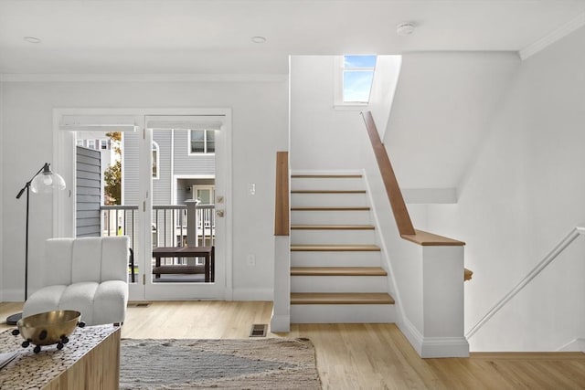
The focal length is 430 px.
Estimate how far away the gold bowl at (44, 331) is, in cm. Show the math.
Edges: (12, 334), (85, 323)
Real span ≈ 30.4 cm
Apparent span = sqrt((85 - 12)^2 + (334 - 323)^2) = 74 px
Depth = focal length * real span / apparent span = 430 * 30.4 / 74 = 176.6 cm
